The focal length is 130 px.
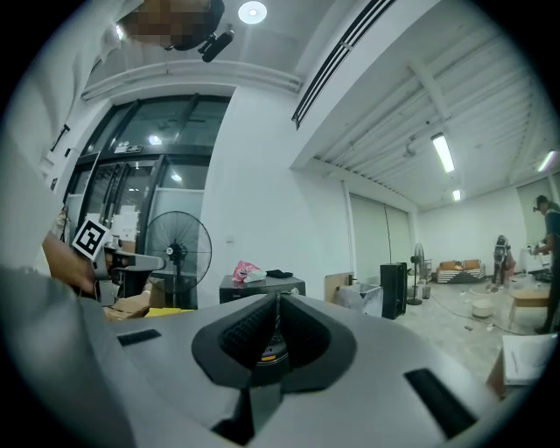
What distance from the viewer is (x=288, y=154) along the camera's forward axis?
2120mm

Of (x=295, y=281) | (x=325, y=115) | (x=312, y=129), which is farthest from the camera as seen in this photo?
(x=312, y=129)

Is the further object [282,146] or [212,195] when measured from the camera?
[282,146]

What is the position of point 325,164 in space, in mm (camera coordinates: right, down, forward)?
(812, -1189, 2279)

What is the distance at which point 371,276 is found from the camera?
2.646 m

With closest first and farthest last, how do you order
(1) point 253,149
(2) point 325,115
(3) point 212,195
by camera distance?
(2) point 325,115
(3) point 212,195
(1) point 253,149

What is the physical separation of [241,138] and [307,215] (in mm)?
1637

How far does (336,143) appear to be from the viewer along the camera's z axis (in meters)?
1.800

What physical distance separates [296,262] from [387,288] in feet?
6.462

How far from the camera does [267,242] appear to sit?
1.730m

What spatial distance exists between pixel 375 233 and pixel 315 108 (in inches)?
118.10

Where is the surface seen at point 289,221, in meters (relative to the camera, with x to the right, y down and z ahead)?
(0.099, -0.086, 1.895)

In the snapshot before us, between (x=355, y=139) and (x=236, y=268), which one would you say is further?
(x=355, y=139)

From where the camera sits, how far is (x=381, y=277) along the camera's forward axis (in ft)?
7.243

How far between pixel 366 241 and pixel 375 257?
0.532 m

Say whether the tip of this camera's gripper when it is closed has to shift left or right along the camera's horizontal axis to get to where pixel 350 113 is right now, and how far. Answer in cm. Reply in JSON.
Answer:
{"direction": "right", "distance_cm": 71.0}

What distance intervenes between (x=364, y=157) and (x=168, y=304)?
382.7cm

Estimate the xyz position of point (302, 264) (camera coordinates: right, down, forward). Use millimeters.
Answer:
(285, 524, 1850)

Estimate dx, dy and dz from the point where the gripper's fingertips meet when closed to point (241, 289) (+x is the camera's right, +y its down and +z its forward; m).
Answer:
(-0.246, 0.332, 0.671)

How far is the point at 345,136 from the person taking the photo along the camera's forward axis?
64.52 inches

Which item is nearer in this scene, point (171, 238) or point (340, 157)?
point (171, 238)

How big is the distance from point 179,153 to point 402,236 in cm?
610.8

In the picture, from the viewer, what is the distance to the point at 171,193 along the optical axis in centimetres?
170.4

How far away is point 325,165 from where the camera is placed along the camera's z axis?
2.269 meters

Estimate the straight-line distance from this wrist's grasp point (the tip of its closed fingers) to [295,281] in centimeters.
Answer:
92.5

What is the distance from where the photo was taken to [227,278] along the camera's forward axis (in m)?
1.062

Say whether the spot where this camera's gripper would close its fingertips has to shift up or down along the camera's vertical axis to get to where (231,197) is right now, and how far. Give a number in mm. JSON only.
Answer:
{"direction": "up", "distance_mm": 455}
